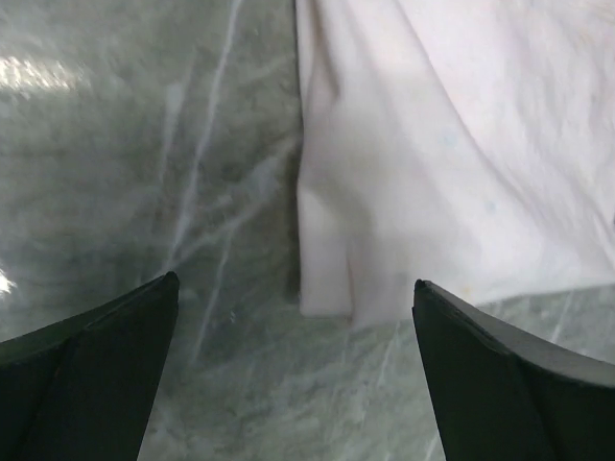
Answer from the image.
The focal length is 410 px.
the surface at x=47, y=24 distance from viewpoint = 12 centimetres
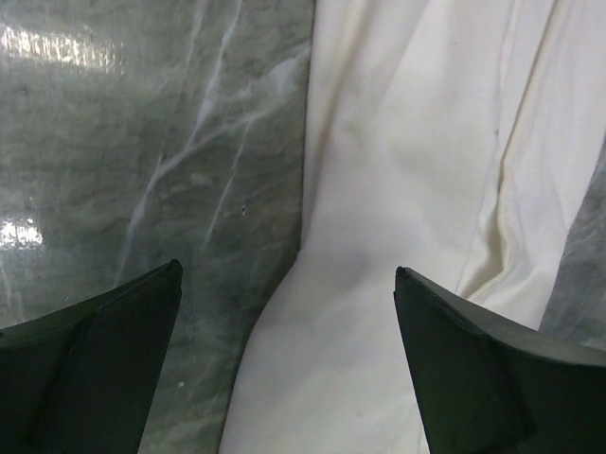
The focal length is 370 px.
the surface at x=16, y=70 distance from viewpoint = 12 centimetres
